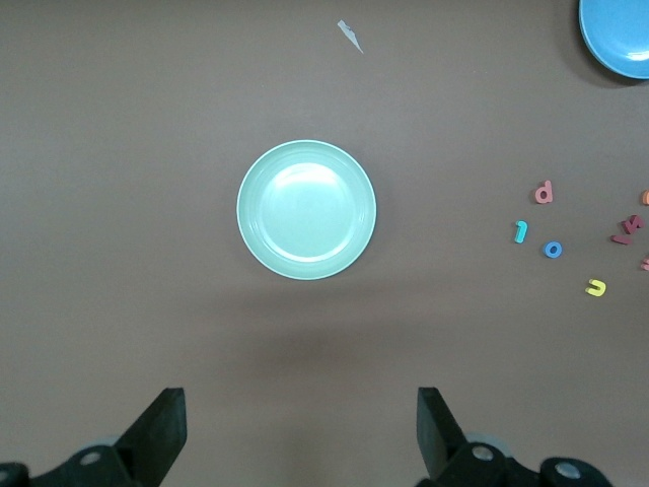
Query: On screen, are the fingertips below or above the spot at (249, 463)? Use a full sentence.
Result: In the camera image, the fingertips are above the spot at (249, 463).
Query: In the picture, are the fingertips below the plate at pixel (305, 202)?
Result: Yes.
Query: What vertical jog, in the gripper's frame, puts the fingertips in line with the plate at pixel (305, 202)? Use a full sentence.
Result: The TCP, moving up or down in gripper coordinates to center on the plate at pixel (305, 202), needs to go 9.2 centimetres up.
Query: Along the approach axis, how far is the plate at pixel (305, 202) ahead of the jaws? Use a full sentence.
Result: Depth-wise, along the approach, the plate at pixel (305, 202) lies in front of the fingers by 42.1 centimetres.
